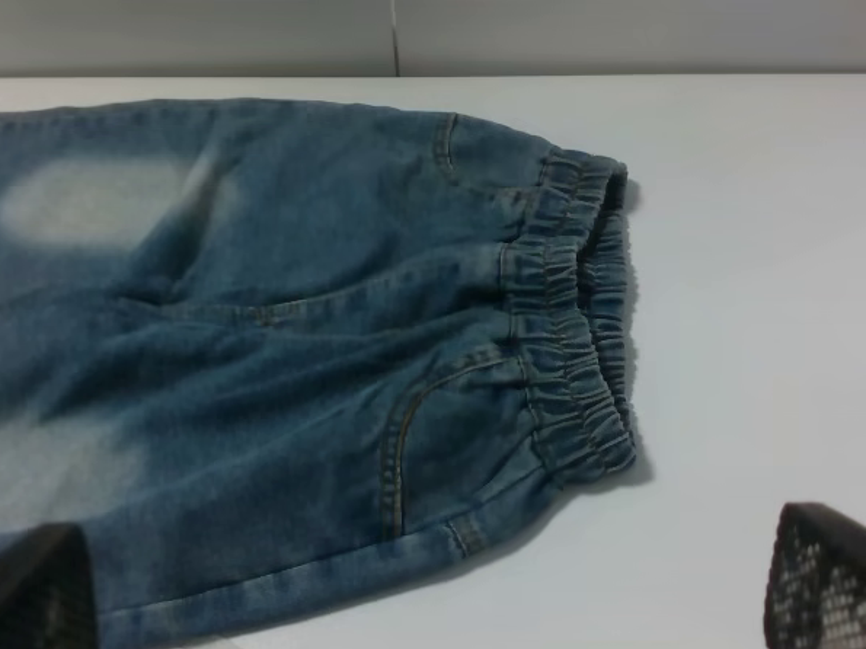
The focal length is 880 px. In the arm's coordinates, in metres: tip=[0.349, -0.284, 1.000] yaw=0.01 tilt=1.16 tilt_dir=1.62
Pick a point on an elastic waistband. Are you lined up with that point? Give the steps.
Elastic waistband: at (577, 320)
Where the gripper would land if it went straight down: below the picture
Error right in the picture ≈ 0.081 m
Error up in the picture ≈ 0.266 m
Picture right, in the arm's axes = (cos(yaw), sin(yaw)) = (cos(0.01), sin(0.01)) = (1.000, 0.010)
Picture up, in the arm's axes = (-sin(yaw), cos(yaw)) = (-0.010, 1.000)
Move = error right * picture right + error up * picture up = 0.081 * (1.000, 0.010) + 0.266 * (-0.010, 1.000) = (0.078, 0.267) m
Goal = tip + move = (0.349, -0.284) + (0.078, 0.267) = (0.427, -0.017) m
Length of the move = sqrt(0.078^2 + 0.267^2) = 0.278 m
Lined up (within 0.02 m)? 0.278 >= 0.02, so no
